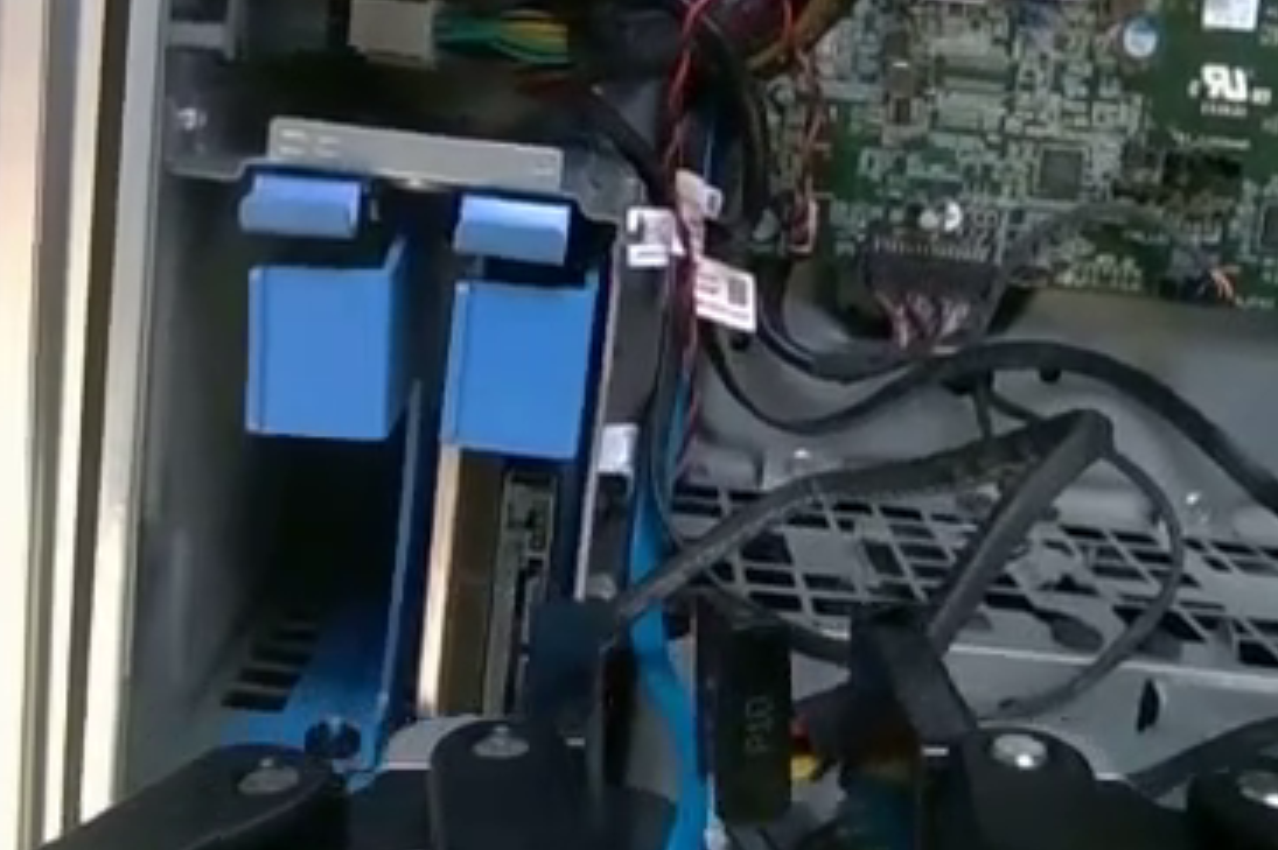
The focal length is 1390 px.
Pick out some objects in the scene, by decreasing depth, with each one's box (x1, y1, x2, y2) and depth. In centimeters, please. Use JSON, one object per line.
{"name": "black cable", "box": [973, 388, 1190, 724], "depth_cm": 36.3}
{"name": "black cable", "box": [707, 332, 956, 437], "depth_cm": 35.1}
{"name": "black cable", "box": [760, 262, 938, 385], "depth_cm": 35.0}
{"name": "multicolored wire bundle", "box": [434, 10, 571, 66], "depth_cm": 27.7}

